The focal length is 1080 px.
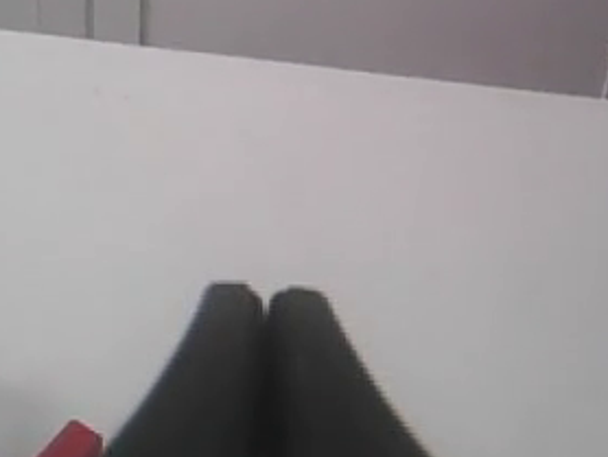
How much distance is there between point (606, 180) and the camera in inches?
27.12

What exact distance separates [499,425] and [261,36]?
21.70 inches

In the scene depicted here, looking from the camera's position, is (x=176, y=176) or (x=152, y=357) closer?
(x=152, y=357)

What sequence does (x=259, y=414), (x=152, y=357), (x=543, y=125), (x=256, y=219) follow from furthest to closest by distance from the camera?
(x=543, y=125)
(x=256, y=219)
(x=152, y=357)
(x=259, y=414)

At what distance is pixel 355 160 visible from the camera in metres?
0.687

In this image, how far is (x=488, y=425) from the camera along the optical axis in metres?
0.527

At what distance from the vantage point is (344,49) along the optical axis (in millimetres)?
993

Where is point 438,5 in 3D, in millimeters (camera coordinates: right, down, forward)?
(122, -200, 959)

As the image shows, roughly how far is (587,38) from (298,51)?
26.2cm

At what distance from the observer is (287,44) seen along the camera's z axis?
0.996 meters

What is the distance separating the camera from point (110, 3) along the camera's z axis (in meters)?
0.983

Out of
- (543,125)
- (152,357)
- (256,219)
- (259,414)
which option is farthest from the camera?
(543,125)

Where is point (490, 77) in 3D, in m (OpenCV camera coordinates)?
(0.174, -0.140, 1.001)

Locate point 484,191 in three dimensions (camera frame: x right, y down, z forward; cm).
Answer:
(11.1, -2.3, 67.2)

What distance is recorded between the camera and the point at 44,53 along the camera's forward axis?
768 mm

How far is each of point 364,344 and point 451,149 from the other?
0.631 feet

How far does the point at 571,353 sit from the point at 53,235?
286 mm

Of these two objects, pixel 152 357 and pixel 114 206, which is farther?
pixel 114 206

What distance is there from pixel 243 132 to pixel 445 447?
0.270 meters

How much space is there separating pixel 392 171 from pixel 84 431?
28.0 cm

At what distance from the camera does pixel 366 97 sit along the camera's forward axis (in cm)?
75.0

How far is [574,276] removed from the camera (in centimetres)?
61.5
